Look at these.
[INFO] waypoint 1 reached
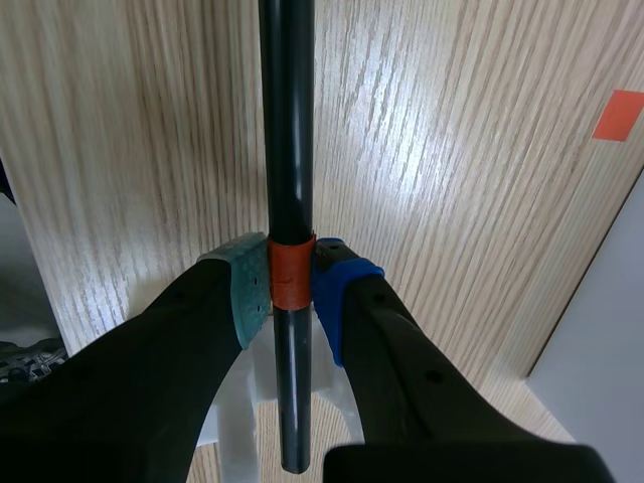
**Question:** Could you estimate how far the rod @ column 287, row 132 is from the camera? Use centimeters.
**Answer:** approx. 8.8 centimetres

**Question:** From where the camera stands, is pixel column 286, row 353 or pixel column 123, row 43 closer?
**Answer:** pixel column 123, row 43

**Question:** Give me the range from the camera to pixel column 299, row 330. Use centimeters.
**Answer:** approx. 11.4 centimetres

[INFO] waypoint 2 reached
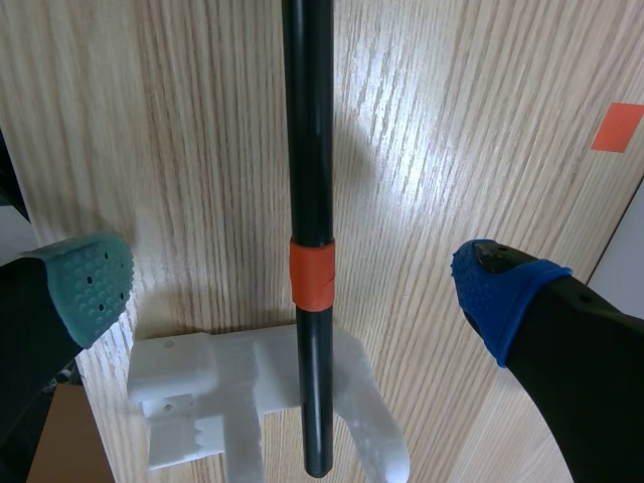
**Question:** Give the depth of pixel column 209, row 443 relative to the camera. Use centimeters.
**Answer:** approx. 13.2 centimetres

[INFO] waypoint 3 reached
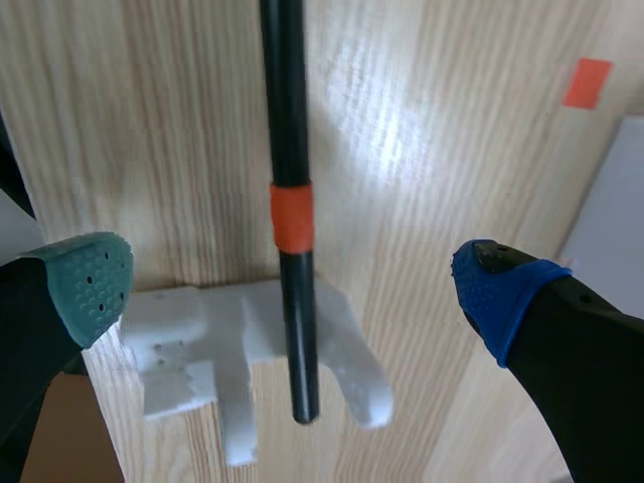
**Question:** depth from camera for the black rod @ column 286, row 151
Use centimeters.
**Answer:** approx. 10.7 centimetres

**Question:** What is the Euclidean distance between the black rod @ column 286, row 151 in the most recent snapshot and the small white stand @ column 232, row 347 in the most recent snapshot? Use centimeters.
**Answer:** approx. 7.1 centimetres

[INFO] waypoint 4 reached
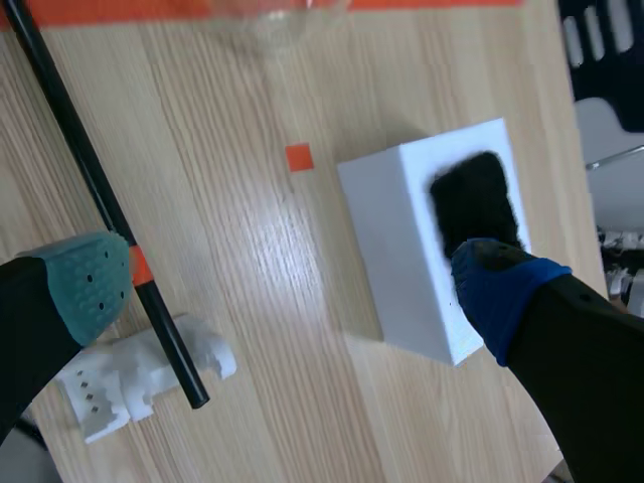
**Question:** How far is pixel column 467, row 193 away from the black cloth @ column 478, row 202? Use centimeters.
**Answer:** approx. 1.2 centimetres

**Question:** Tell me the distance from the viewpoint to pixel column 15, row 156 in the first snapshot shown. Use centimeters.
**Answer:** approx. 9.8 centimetres

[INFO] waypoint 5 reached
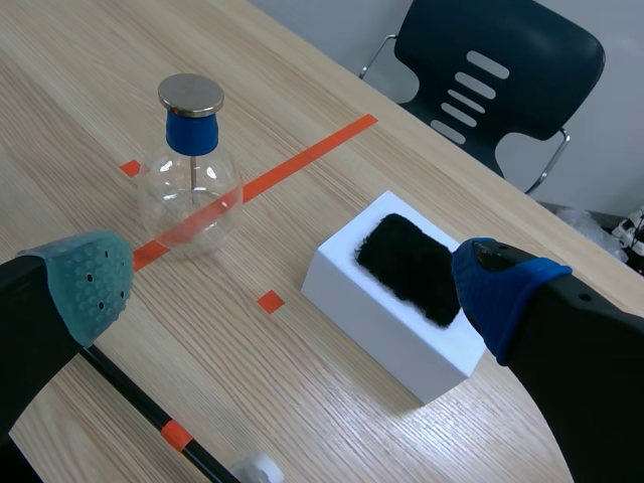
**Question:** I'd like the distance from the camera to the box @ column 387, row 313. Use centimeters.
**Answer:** approx. 31.3 centimetres

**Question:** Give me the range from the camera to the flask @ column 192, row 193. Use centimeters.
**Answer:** approx. 32.5 centimetres

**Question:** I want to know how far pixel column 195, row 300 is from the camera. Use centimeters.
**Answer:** approx. 36.0 centimetres

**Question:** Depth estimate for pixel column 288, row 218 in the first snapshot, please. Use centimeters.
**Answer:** approx. 9.8 centimetres

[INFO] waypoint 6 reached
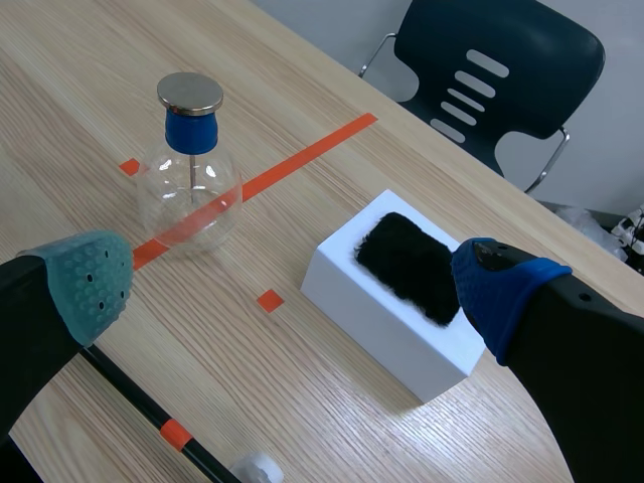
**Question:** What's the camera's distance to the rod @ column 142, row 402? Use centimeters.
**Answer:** approx. 28.0 centimetres

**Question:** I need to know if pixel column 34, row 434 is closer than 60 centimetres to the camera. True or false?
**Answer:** true

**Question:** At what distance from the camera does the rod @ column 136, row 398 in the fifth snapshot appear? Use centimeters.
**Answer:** approx. 27.9 centimetres

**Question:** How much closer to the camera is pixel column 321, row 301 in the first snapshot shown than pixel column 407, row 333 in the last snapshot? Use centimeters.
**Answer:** 20.8 centimetres

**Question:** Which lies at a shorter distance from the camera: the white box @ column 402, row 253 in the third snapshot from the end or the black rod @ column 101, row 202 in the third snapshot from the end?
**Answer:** the black rod

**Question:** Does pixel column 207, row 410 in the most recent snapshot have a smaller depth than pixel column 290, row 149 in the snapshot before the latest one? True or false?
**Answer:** true

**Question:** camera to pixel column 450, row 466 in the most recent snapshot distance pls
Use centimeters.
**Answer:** approx. 32.9 centimetres

